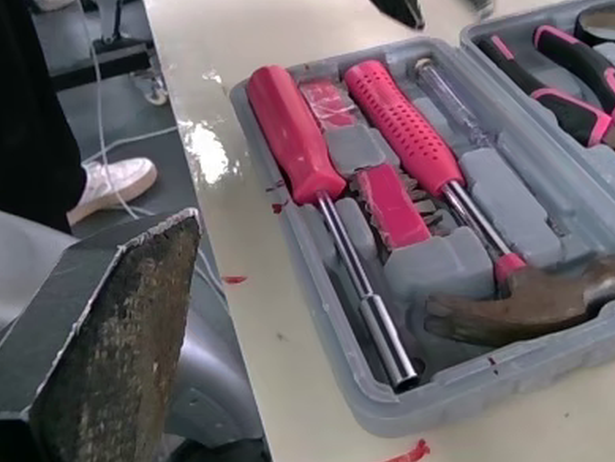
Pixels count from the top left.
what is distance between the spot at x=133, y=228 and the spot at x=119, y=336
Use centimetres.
Approximately 1.7 centimetres.

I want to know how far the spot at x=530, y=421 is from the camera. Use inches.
Approximately 7.5 inches.

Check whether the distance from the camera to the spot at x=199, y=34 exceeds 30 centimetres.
yep

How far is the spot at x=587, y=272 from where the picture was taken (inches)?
Roughly 8.2 inches.

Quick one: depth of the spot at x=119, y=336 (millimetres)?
I'd say 74 millimetres.

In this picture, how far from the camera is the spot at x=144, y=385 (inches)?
Somewhere near 3.2 inches.

